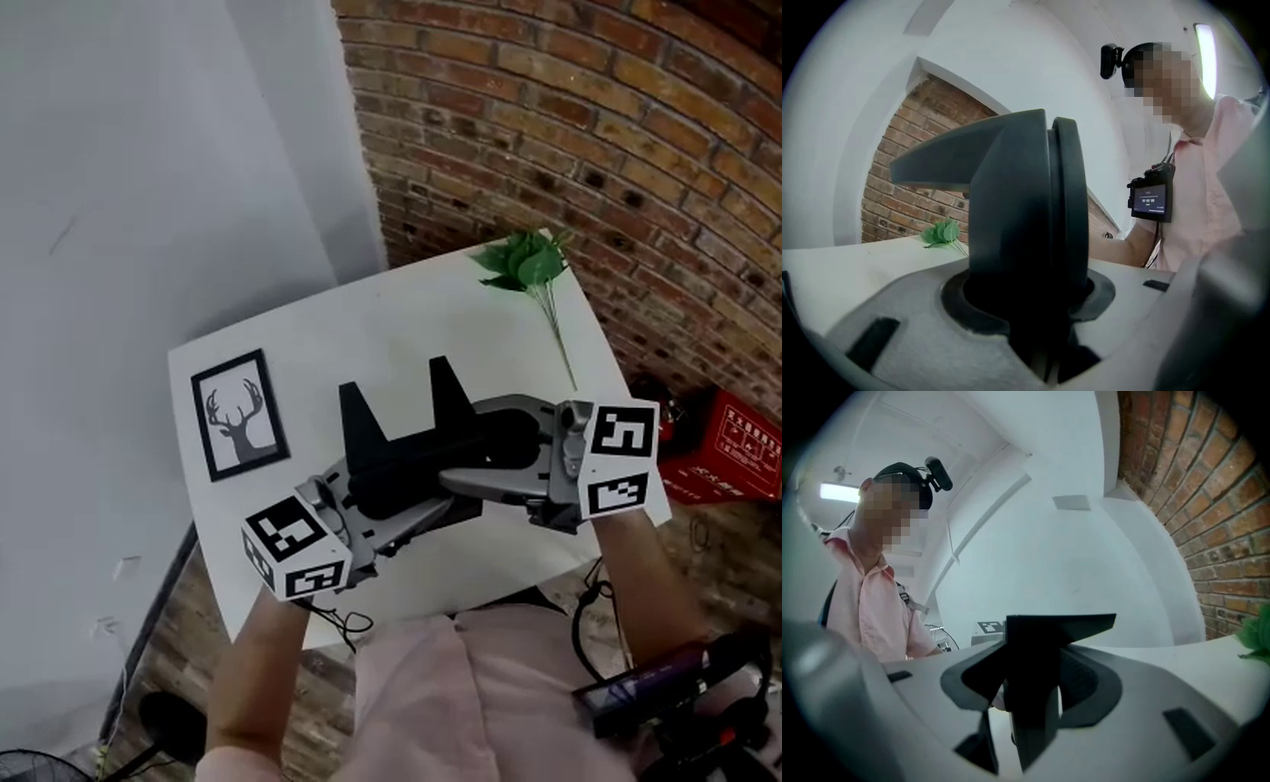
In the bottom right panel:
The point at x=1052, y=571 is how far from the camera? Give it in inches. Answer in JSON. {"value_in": 30.0}
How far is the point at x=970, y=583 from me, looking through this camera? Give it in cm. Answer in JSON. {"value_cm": 117.8}
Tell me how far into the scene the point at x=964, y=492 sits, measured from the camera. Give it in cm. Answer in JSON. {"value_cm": 127.7}
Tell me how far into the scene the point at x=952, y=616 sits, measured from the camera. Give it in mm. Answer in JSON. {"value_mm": 1380}
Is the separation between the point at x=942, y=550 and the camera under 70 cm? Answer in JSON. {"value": false}
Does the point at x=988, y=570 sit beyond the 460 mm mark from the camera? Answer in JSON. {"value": true}
